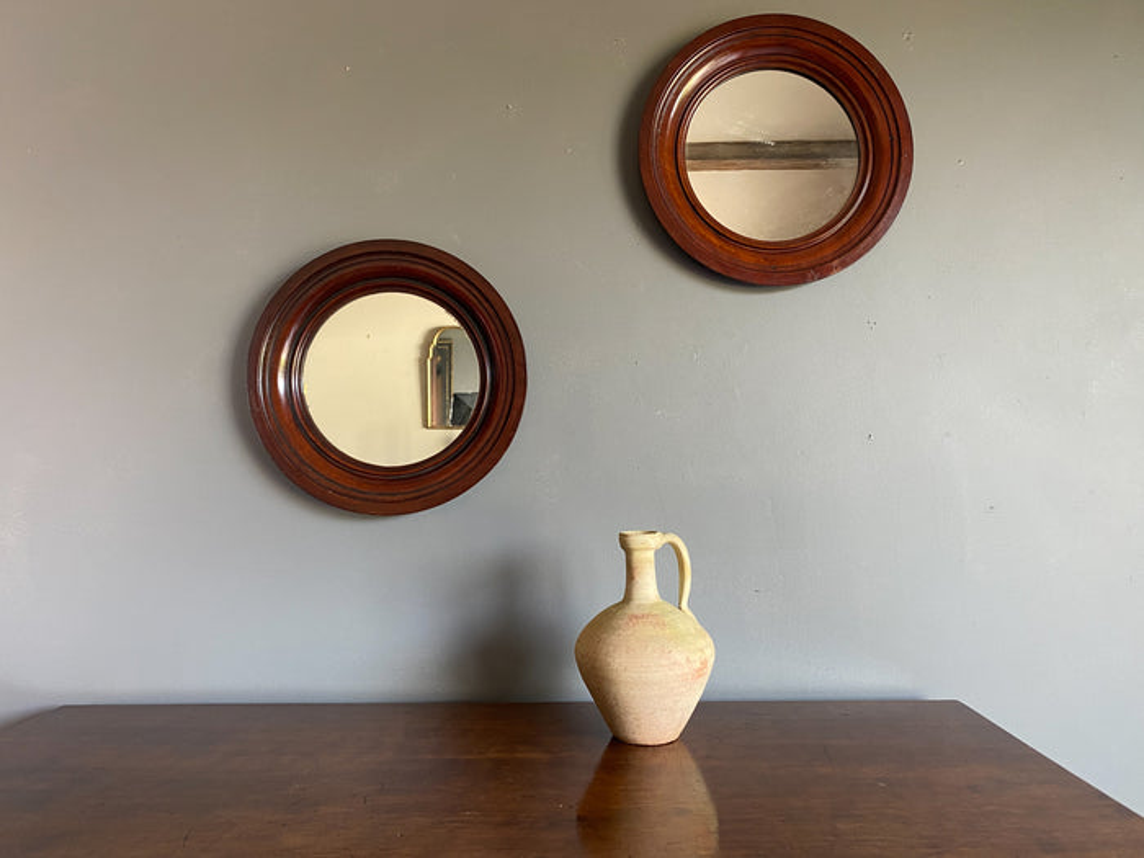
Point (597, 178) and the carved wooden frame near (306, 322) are 0.4 metres apart.
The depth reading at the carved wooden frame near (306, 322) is 1.5 metres.
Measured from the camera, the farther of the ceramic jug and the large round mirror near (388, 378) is the large round mirror.
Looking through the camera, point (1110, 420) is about 1.5 metres away.
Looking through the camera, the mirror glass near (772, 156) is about 1.5 metres away.
